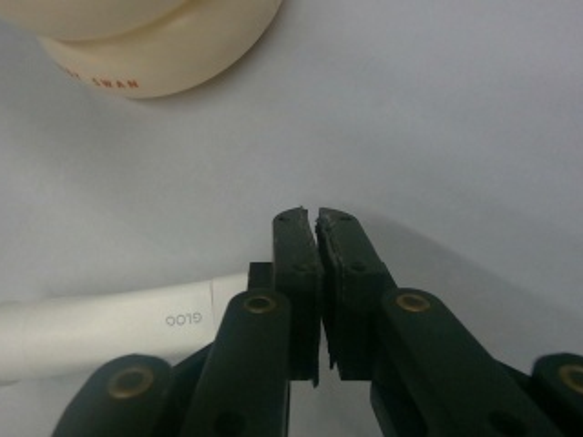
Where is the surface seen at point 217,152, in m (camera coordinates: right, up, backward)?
(-0.026, 0.023, -0.137)

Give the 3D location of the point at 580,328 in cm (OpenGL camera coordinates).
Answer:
(7.1, -2.7, -10.0)

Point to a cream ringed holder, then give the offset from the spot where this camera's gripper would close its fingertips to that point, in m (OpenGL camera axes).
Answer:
(153, 44), offset (-0.045, 0.060, -0.003)

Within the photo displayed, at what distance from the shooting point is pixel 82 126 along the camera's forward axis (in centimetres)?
15.6

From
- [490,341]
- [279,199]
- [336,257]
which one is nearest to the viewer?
[336,257]

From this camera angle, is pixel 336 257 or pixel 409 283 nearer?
pixel 336 257

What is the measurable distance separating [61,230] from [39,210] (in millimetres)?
15

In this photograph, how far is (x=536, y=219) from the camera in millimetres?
108

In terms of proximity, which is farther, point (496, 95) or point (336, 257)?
point (496, 95)

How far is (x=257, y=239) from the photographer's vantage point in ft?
0.412

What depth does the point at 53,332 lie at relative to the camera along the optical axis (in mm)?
114

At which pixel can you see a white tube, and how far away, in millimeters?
[90, 332], 101 millimeters

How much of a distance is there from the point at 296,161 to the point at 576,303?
85mm

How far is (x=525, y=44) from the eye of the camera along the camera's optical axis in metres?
0.121

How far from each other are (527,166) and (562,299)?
37 mm

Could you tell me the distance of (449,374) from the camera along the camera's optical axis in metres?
0.054

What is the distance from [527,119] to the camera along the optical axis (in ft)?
0.379

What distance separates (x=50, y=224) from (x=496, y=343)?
0.507 ft

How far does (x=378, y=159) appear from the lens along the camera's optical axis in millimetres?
123
